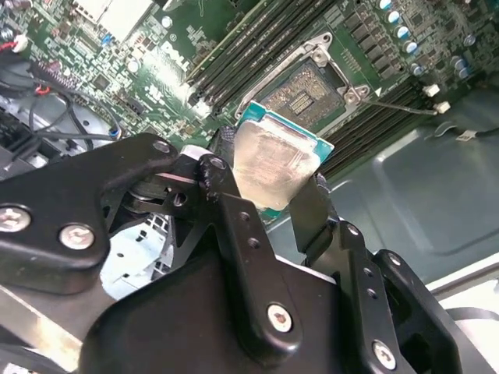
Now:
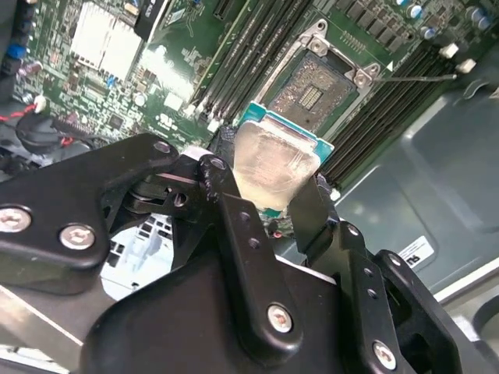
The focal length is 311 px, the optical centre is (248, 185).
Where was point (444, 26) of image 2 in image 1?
[431, 66]
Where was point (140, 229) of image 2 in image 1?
hidden
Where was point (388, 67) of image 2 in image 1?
[376, 92]
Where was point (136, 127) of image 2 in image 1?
[122, 93]
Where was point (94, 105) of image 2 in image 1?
[82, 60]
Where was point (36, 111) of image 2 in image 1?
[14, 50]
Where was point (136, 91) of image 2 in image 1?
[131, 56]
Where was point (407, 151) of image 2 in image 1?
[376, 172]
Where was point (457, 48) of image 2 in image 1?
[438, 89]
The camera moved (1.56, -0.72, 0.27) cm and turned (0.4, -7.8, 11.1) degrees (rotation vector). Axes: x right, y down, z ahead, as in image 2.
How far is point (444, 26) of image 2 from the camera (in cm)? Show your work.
Same point in image 1: (431, 66)
Lens distortion: small
Without the rotation = (431, 66) rotated by (-0.4, 7.8, -11.1) degrees = (463, 18)
Disparity in x = 463 - 444 = 19 px
Pixels from centre = 463 - 248 = 215 px
Depth = (focal length * move right - pixels from centre * move ahead) / disparity = (311 * 1.56 - 215 * 0.27) / 19 = (485.16 - 58.05) / 19 = 427.11 / 19 = 22.5 cm
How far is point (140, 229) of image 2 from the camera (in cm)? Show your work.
Same point in image 1: hidden, so can't triangulate
Estimated depth ≈ 32.8 cm
